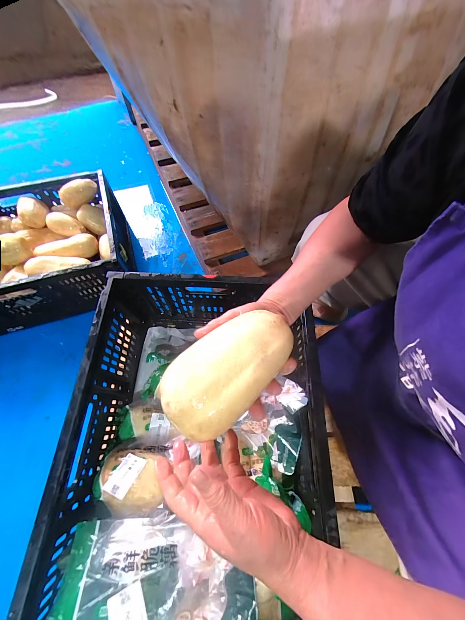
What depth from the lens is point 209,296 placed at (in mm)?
519

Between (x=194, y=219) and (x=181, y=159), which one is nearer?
(x=181, y=159)

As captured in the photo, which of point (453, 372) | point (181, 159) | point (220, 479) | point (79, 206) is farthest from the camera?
point (79, 206)

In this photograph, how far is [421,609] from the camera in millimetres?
182

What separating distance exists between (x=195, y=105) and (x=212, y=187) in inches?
6.84

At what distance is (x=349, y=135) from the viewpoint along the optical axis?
1.580 feet

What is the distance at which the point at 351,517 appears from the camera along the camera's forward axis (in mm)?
497

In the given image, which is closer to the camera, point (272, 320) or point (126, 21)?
point (272, 320)

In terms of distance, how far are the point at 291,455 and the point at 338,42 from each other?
68.8 cm

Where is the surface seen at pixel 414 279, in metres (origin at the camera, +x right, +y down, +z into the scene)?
(0.176, -0.030, 0.225)

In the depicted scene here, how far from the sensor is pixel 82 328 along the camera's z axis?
0.81 meters

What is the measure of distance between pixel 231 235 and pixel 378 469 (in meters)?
0.73

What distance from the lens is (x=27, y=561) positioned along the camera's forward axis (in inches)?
11.17

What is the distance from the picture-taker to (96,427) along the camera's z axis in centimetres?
41.7

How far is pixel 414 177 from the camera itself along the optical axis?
204mm

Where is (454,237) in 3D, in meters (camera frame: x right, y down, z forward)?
(0.165, -0.054, 0.172)

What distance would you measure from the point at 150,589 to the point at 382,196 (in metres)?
0.56

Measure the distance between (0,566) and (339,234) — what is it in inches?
41.47

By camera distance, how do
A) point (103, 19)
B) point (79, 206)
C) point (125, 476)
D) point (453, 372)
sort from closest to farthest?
point (453, 372) → point (125, 476) → point (103, 19) → point (79, 206)

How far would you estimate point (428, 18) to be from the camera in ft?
1.26

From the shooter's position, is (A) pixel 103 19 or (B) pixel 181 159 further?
(B) pixel 181 159

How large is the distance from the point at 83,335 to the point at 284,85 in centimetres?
86.0

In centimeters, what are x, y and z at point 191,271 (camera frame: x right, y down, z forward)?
(-16.2, -15.3, 92.1)
